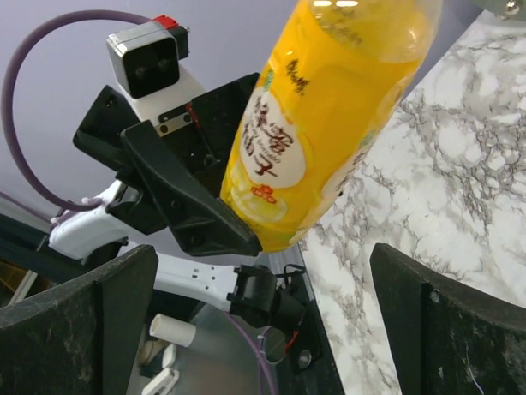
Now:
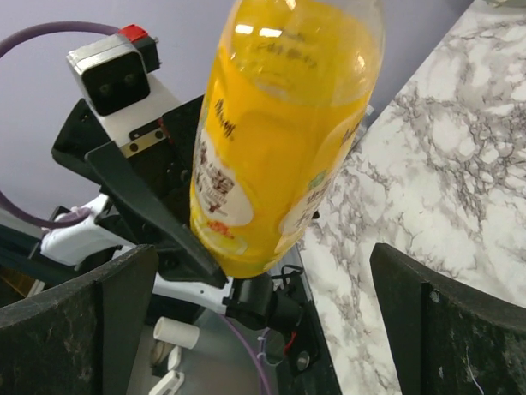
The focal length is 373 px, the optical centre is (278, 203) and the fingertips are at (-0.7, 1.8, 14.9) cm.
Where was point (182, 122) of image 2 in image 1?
[210, 107]
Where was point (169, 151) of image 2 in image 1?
[194, 135]
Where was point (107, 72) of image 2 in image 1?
[144, 56]
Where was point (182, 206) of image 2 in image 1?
[212, 182]
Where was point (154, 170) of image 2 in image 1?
[181, 151]
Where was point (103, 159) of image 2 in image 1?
[139, 136]
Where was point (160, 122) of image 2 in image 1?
[189, 107]
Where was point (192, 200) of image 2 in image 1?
[232, 169]
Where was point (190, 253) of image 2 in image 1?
[226, 222]
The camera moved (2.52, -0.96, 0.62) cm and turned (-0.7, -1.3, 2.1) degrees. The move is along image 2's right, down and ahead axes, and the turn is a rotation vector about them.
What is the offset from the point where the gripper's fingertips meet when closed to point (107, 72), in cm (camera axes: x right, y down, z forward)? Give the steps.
Same point in image 1: (144, 56)
Lens distortion: small
Corrected for the turn = (144, 56) rotated by (0.7, 1.3, -2.1) degrees = (148, 57)
Parallax in x = 148 - 107 = 41 px
Pixels from centre = 148 - 278 = -130 px
Depth = (focal length * move right - pixels from centre * move ahead) / parallax = (373 * 2.52 - (-130) * 0.62) / 41 = (939.96 - (-80.6)) / 41 = 1020.56 / 41 = 24.9 cm
Right of the camera ~ -11.6 cm
Down from the camera ~ -8.8 cm
From the fingertips = (right, down, depth) - fingertips = (-11.6, -8.8, 24.9) - (-0.7, 1.8, 14.9) = (-10.9, -10.6, 10.0) cm
Would the fingertips close on that exact spot? no
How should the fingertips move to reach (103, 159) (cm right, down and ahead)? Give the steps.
Same point in image 1: (139, 136)
Lens distortion: small
Corrected for the turn = (139, 136) rotated by (0.7, 1.3, -2.1) degrees = (146, 137)
Parallax in x = 146 - 103 = 43 px
Pixels from centre = 146 - 278 = -132 px
Depth = (focal length * move right - pixels from centre * move ahead) / parallax = (373 * 2.52 - (-132) * 0.62) / 43 = (939.96 - (-81.84)) / 43 = 1021.8 / 43 = 23.8 cm
Right of the camera = (x - centre x) * depth / focal length = (103 - 278) * 23.8 / 373 = -11.2 cm
Down from the camera = (y - centre y) * depth / focal length = (159 - 203) * 23.8 / 373 = -2.8 cm
From the fingertips = (right, down, depth) - fingertips = (-11.2, -2.8, 23.8) - (-0.7, 1.8, 14.9) = (-10.5, -4.6, 8.9) cm
Would the fingertips close on that exact spot? no
